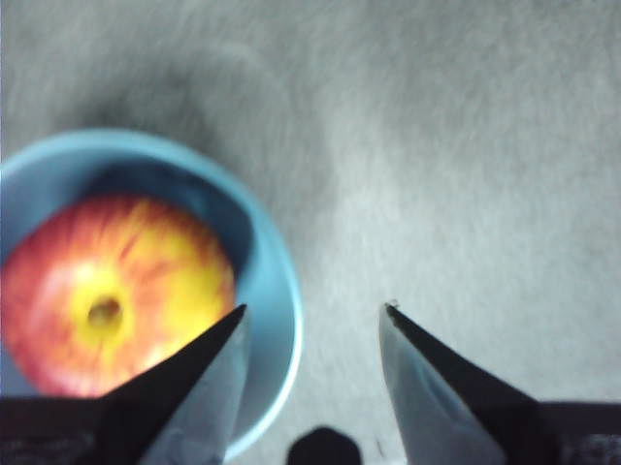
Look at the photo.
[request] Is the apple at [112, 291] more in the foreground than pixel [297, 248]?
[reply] Yes.
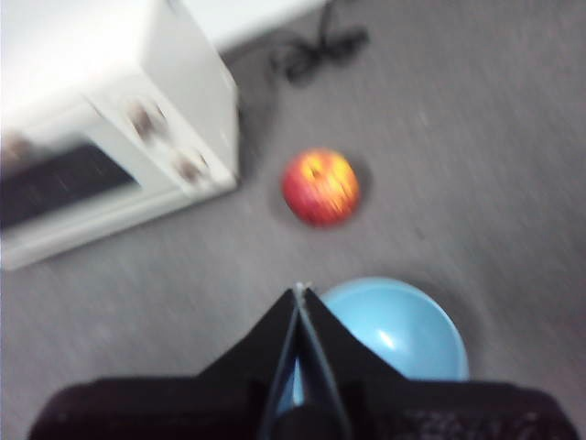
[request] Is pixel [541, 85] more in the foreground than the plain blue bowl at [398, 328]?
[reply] No.
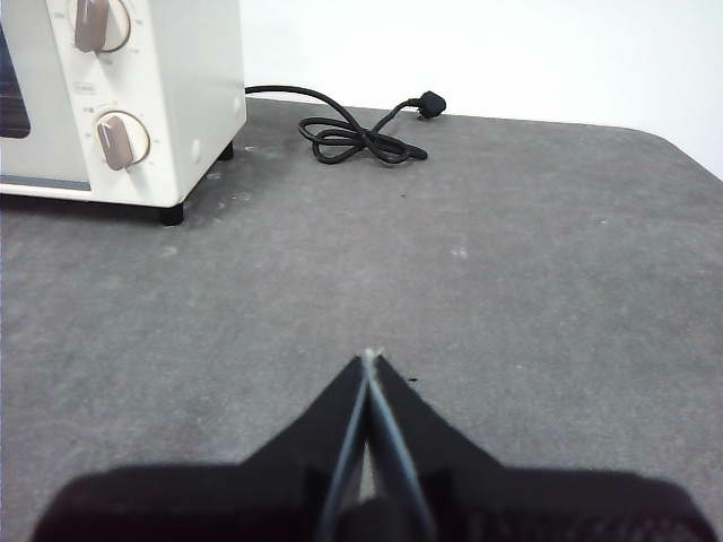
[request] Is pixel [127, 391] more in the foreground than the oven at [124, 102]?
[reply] Yes.
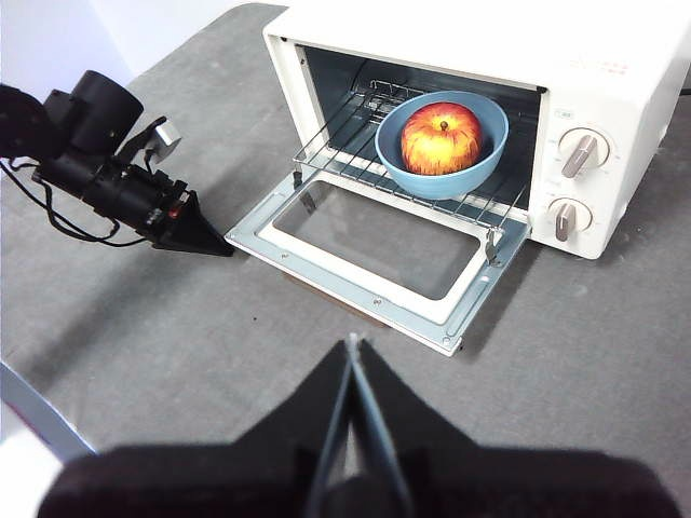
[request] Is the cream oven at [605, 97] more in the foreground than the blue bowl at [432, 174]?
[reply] Yes.
